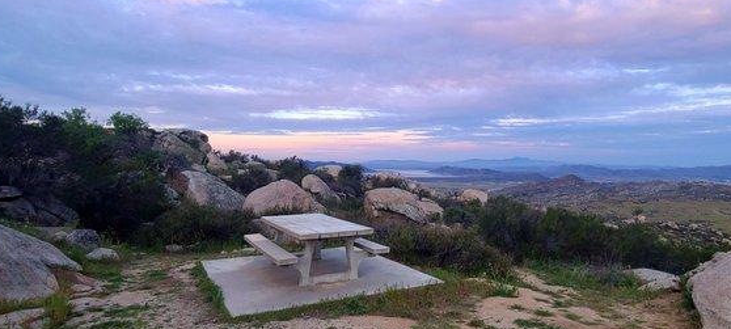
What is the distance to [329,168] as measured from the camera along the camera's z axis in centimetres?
2614

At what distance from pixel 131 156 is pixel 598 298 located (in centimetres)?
1725

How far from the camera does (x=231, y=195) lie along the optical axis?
16432 millimetres

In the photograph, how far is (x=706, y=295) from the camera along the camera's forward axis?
19.8 feet

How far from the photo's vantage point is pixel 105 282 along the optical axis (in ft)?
25.7

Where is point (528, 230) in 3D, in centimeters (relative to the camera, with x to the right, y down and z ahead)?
(352, 141, 1148)

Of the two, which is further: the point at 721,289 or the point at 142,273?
the point at 142,273

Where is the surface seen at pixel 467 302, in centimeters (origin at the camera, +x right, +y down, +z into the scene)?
(126, 171, 662)

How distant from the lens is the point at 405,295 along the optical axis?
6.64 meters

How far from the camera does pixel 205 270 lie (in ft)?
26.9

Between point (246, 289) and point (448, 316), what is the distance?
2.72 metres

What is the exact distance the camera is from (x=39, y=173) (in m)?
11.6

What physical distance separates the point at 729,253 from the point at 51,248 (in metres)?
9.92

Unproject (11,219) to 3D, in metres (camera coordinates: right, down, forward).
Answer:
(-6.85, 1.07, 10.46)

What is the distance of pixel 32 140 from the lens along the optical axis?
12.0m

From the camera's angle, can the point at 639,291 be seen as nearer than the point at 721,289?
No

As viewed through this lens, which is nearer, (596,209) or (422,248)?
(422,248)

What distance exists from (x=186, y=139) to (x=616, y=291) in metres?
24.5

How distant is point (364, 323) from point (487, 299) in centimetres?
184

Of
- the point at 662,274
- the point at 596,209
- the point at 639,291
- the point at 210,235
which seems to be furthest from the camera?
the point at 596,209

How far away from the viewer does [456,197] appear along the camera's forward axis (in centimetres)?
2533

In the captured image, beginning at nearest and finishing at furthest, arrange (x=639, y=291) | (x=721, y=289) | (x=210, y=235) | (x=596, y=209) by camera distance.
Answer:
1. (x=721, y=289)
2. (x=639, y=291)
3. (x=210, y=235)
4. (x=596, y=209)

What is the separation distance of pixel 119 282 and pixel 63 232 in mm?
2746
